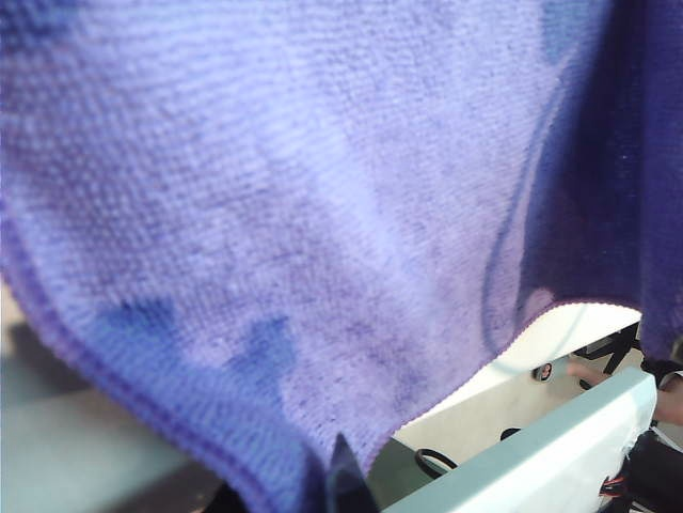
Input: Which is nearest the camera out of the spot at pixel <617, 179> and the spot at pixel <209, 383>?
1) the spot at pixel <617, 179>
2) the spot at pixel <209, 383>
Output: 2
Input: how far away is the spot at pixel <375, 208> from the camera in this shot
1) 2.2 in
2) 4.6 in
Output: 2
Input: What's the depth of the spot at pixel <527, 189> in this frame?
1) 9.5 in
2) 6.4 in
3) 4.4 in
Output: 2
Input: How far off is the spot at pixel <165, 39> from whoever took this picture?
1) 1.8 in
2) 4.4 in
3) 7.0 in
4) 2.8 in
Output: 4
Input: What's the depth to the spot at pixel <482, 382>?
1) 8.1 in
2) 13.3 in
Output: 1
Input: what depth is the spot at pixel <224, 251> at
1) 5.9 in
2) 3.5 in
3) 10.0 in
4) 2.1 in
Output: 2
